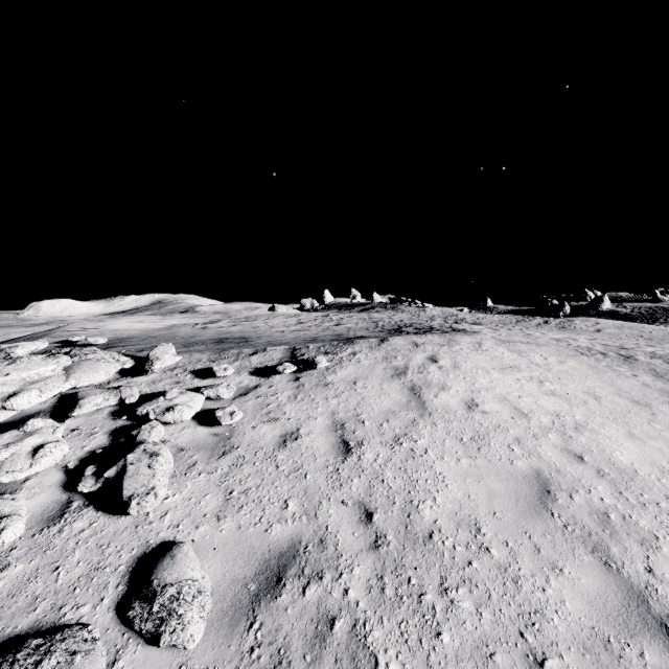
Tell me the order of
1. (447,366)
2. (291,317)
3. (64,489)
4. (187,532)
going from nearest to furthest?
(187,532), (64,489), (447,366), (291,317)

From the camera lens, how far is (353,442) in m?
6.01

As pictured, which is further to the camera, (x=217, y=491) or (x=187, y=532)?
(x=217, y=491)

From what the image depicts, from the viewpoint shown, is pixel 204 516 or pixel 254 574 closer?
pixel 254 574

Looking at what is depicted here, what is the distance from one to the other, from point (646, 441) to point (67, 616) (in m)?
9.53

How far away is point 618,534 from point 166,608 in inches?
218

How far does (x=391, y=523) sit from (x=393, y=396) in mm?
3430

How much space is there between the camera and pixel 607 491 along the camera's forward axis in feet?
17.0

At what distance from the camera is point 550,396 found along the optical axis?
8.48 m

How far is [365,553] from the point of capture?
4.04 metres

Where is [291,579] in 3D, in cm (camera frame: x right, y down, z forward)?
(-48, 273, 373)

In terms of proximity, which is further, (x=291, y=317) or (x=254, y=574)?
(x=291, y=317)

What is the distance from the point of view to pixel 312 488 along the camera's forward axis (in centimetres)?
497

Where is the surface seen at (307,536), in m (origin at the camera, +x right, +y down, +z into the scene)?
(-0.34, 2.55, 4.22)

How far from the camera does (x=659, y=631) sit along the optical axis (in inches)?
132

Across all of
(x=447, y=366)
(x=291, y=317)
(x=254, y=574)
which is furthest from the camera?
(x=291, y=317)

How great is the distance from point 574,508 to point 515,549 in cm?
139

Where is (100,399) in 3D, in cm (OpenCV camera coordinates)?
(-462, 129, 662)

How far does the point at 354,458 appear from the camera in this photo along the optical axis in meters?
5.62

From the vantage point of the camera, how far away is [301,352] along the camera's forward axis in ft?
32.6

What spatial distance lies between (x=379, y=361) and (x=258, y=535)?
6066mm

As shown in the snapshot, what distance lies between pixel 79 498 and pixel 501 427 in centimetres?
722

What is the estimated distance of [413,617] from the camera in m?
3.40
